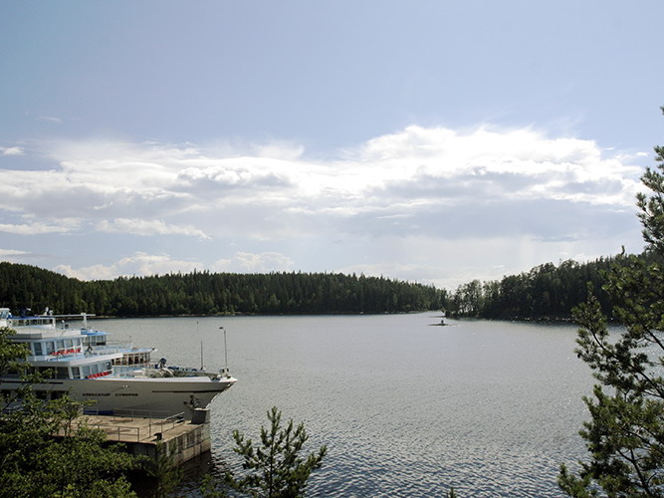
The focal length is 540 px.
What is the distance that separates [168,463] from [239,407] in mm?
33717

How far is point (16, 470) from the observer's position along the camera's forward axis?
652 inches

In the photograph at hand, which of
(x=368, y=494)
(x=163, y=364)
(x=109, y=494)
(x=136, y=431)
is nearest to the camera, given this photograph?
(x=109, y=494)

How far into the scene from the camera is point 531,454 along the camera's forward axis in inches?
1389

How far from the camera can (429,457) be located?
1382 inches

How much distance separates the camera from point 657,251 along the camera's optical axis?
16.7 meters

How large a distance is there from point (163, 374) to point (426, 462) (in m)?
23.0

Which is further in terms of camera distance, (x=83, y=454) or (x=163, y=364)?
(x=163, y=364)

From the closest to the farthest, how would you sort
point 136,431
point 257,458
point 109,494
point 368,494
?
point 257,458
point 109,494
point 368,494
point 136,431

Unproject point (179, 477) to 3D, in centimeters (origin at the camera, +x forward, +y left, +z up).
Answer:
(1558, 440, -659)

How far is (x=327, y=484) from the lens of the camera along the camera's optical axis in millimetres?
30461

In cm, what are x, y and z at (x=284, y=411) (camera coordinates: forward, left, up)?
(4760, 421, -1426)

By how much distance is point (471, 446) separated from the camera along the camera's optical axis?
37400 mm

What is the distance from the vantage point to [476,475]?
32.0 m

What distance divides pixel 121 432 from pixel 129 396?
328 inches

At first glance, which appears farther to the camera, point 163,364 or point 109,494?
point 163,364

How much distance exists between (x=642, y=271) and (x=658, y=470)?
19292 mm

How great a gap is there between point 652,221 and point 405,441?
87.6 ft

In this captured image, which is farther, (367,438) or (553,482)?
(367,438)

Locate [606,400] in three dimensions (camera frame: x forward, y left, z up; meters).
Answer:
(16.82, -8.33, -4.61)

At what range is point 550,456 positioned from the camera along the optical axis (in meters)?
34.8

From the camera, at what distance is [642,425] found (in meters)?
15.7

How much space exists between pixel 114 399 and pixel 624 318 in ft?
122
